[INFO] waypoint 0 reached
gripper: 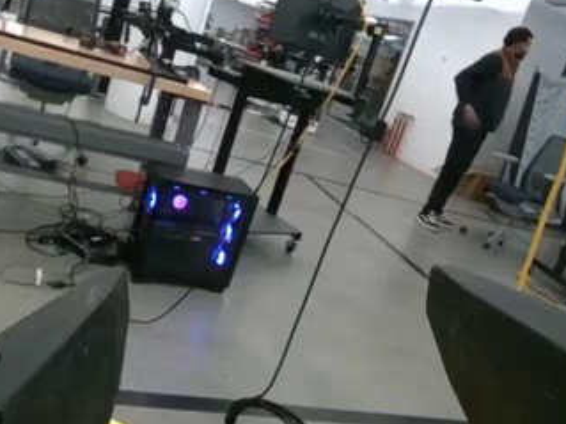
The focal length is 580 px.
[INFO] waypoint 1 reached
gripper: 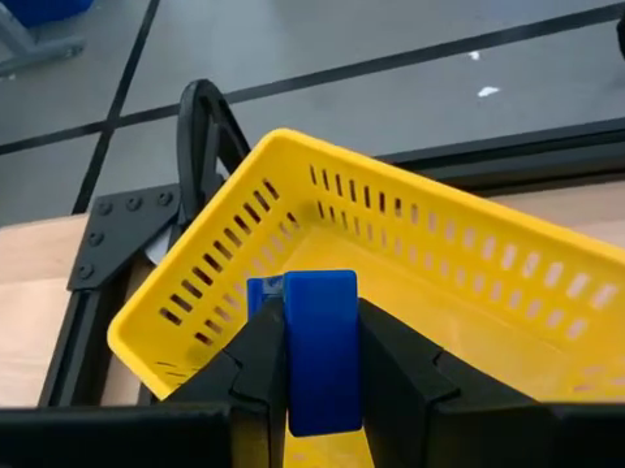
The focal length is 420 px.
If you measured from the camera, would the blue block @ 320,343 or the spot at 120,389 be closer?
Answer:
blue block @ 320,343
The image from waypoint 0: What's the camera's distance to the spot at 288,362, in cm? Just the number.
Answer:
232
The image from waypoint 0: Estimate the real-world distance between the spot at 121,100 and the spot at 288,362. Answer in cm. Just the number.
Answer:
186
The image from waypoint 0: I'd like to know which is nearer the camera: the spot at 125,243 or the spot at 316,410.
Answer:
spot at 316,410
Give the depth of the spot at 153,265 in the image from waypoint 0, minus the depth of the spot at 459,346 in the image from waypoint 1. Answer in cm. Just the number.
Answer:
242
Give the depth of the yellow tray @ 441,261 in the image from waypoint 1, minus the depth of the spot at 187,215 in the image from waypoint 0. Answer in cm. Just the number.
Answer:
-239
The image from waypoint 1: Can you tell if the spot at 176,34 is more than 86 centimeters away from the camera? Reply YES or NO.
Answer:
YES
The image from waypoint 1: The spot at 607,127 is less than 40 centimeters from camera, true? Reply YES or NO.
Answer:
YES
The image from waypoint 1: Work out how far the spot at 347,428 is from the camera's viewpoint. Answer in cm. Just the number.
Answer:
9
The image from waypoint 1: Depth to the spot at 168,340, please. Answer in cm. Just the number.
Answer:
18
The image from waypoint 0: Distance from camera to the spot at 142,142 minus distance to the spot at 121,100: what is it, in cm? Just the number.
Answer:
-72
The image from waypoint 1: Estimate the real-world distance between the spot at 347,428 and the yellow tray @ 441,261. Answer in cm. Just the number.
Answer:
11
